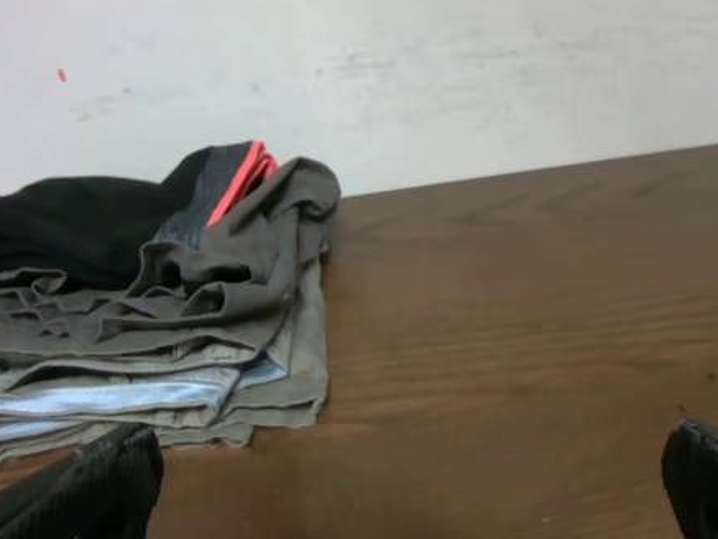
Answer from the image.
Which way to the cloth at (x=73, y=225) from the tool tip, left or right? Going by the photo, left.
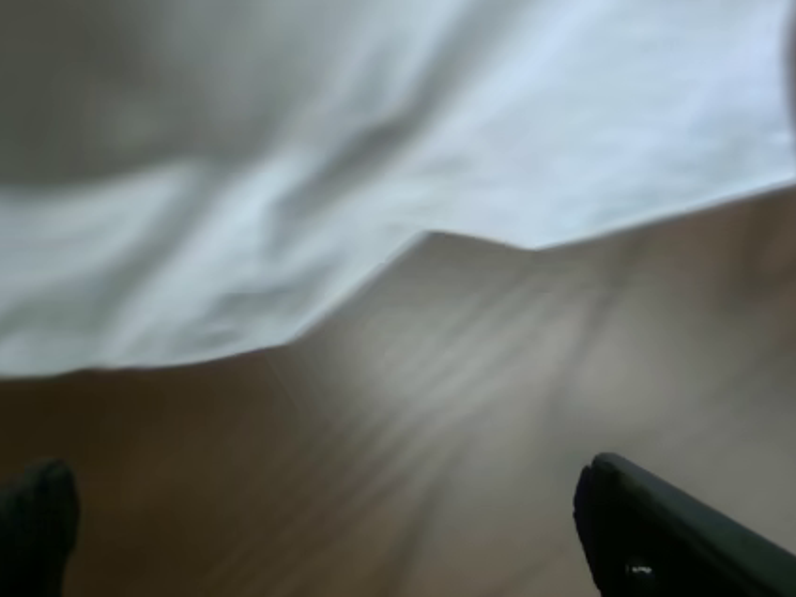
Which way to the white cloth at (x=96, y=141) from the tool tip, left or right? Going by the photo, left.
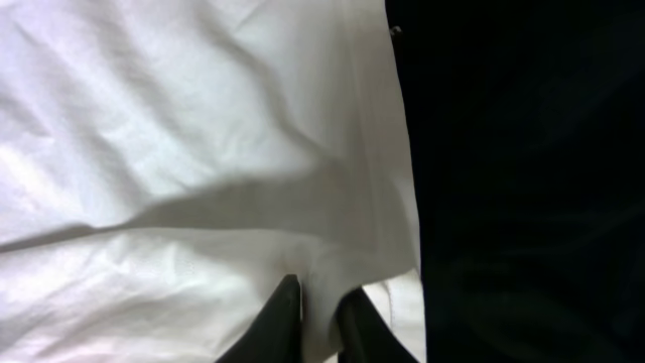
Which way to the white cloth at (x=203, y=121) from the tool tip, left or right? Going by the photo, left.
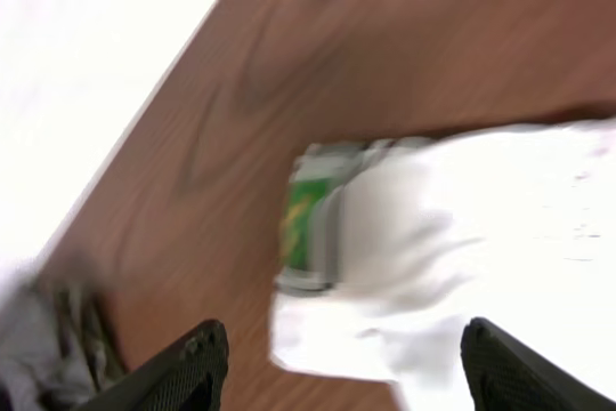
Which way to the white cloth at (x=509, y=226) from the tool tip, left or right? Going by the photo, right.
